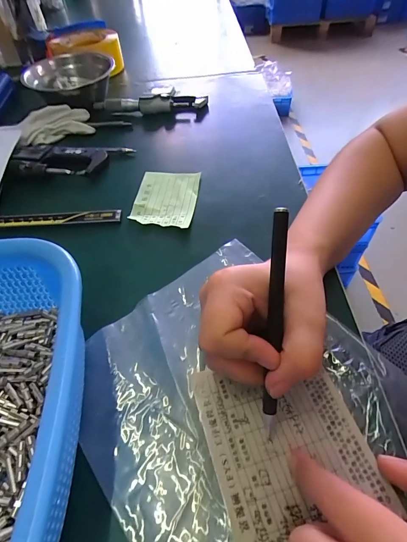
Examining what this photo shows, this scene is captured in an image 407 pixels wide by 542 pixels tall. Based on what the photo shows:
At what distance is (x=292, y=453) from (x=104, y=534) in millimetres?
114

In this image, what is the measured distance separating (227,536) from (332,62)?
2.560 metres

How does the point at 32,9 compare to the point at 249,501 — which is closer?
the point at 249,501

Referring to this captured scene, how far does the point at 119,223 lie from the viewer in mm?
328

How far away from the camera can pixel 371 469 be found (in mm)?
188

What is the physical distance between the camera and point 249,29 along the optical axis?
2.136 m

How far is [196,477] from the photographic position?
192 mm

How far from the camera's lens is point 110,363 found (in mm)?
239

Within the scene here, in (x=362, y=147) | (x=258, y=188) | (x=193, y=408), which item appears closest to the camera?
(x=193, y=408)

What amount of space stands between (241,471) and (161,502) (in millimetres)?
48

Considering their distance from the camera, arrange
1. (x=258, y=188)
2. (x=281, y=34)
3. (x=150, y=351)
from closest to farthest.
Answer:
1. (x=150, y=351)
2. (x=258, y=188)
3. (x=281, y=34)

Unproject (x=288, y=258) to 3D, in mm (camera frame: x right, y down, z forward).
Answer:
(57, -9, 220)

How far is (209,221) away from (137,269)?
8.5cm

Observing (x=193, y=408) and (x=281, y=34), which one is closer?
(x=193, y=408)

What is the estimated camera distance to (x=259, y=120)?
441 mm

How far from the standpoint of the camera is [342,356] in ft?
0.755

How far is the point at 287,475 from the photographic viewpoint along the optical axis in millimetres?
190

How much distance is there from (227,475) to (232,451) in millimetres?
13

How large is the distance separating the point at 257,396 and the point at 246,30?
259.6 centimetres

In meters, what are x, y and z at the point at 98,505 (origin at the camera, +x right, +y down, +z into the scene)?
(-0.059, 0.133, 0.186)

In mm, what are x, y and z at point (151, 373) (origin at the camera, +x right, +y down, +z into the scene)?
(-36, 73, 232)

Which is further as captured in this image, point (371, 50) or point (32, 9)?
point (371, 50)

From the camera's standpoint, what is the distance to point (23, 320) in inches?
9.97
